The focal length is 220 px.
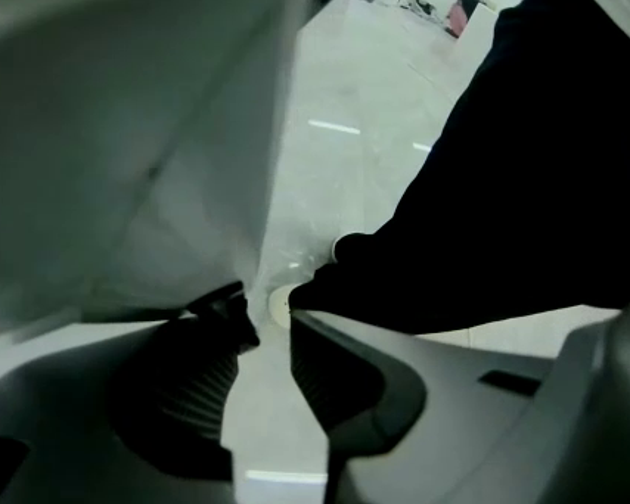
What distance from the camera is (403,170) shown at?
88.5 cm

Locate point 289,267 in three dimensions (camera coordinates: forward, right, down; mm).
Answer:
(673, -74, 48)

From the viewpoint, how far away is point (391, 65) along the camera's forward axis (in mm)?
1104

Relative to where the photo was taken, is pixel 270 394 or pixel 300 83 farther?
pixel 300 83

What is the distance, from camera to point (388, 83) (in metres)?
1.034

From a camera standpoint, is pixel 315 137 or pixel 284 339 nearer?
pixel 284 339

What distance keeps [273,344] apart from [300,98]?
0.977 metres

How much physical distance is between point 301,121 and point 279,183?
32.3 centimetres

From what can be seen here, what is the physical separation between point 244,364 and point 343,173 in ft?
2.329

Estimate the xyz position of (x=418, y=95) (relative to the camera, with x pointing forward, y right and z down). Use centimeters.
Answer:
(107.4, 65.1, -87.5)

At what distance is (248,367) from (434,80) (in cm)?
187.5

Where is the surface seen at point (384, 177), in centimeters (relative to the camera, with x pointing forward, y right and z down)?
(84.7, 28.2, -28.4)

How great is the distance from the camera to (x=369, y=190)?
814 millimetres

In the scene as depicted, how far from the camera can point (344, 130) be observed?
858mm

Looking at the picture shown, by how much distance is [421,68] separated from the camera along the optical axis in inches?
46.90

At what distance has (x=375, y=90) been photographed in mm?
985

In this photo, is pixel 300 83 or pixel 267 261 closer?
pixel 267 261

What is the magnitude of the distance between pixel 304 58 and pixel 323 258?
42.97 inches

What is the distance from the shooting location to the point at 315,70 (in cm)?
92.0

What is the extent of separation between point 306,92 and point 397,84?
0.607m

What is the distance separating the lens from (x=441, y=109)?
3.595ft
